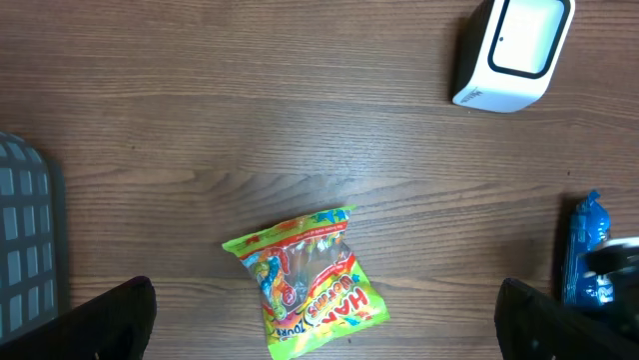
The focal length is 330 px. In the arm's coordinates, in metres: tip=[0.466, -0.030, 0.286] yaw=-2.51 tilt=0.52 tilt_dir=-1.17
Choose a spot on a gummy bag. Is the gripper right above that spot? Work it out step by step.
Gummy bag: at (322, 303)
Going straight down, the gripper lands at: (289, 224)
Error right in the picture ≈ 0.036 m
Error up in the picture ≈ -0.085 m
Picture right, in the arm's axes = (cos(yaw), sin(yaw)) = (cos(-2.51), sin(-2.51)) = (-0.807, -0.590)
Picture up, in the arm's axes = (-sin(yaw), cos(yaw)) = (0.590, -0.807)
Move = error right × picture right + error up × picture up = 0.036 × (-0.807, -0.590) + (-0.085) × (0.590, -0.807) = (-0.079, 0.047) m
New position = tip + move = (0.466, -0.030) + (-0.079, 0.047) = (0.387, 0.017) m
Distance to move = √((-0.079)² + 0.047²) = 0.092 m
Lined up (within 0.02 m)? 0.092 ≥ 0.02, so no
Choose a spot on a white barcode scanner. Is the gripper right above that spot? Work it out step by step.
White barcode scanner: at (515, 31)
Going straight down, the gripper lands at: (289, 224)
Error right in the picture ≈ 0.234 m
Error up in the picture ≈ 0.204 m
Picture right, in the arm's axes = (cos(yaw), sin(yaw)) = (cos(-2.51), sin(-2.51)) = (-0.807, -0.590)
Picture up, in the arm's axes = (-sin(yaw), cos(yaw)) = (0.590, -0.807)
Move = error right × picture right + error up × picture up = 0.234 × (-0.807, -0.590) + 0.204 × (0.590, -0.807) = (-0.068, -0.303) m
New position = tip + move = (0.466, -0.030) + (-0.068, -0.303) = (0.398, -0.333) m
Distance to move = √((-0.068)² + (-0.303)²) = 0.311 m
Lined up (within 0.02 m)? 0.311 ≥ 0.02, so no
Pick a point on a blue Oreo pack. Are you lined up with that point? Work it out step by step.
Blue Oreo pack: at (589, 291)
Going straight down, the gripper lands at: (289, 224)
Error right in the picture ≈ 0.356 m
Error up in the picture ≈ -0.082 m
Picture right, in the arm's axes = (cos(yaw), sin(yaw)) = (cos(-2.51), sin(-2.51)) = (-0.807, -0.590)
Picture up, in the arm's axes = (-sin(yaw), cos(yaw)) = (0.590, -0.807)
Move = error right × picture right + error up × picture up = 0.356 × (-0.807, -0.590) + (-0.082) × (0.590, -0.807) = (-0.336, -0.144) m
New position = tip + move = (0.466, -0.030) + (-0.336, -0.144) = (0.130, -0.174) m
Distance to move = √((-0.336)² + (-0.144)²) = 0.366 m
Lined up (within 0.02 m)? 0.366 ≥ 0.02, so no
